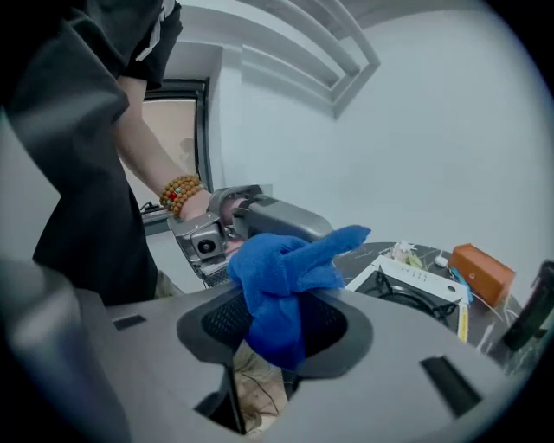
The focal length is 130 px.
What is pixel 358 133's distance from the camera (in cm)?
84.4

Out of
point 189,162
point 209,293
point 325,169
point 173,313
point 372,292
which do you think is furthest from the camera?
point 325,169

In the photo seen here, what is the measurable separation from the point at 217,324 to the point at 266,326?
1.54 inches

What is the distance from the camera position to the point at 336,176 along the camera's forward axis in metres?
1.04

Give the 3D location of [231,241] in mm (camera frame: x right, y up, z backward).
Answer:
(-53, -27, -146)

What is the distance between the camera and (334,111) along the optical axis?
3.133 ft

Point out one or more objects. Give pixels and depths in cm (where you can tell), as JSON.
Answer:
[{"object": "stove", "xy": [408, 291]}, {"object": "cloth", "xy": [286, 277], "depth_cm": 8.1}, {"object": "orange box", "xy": [482, 269]}]

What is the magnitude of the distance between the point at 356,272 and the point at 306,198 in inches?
24.84

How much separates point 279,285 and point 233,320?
0.04 metres

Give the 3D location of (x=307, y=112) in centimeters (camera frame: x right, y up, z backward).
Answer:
(22.8, 79.0, -80.7)

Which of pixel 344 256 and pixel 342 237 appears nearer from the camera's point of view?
pixel 342 237

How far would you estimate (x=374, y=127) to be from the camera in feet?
2.39

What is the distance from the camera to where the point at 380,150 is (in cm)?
74.0

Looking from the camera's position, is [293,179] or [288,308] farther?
[293,179]

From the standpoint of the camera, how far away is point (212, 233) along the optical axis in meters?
0.12

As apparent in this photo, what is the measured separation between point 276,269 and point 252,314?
0.04 meters

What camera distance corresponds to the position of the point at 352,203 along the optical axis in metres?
1.01

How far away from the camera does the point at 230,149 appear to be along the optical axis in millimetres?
528
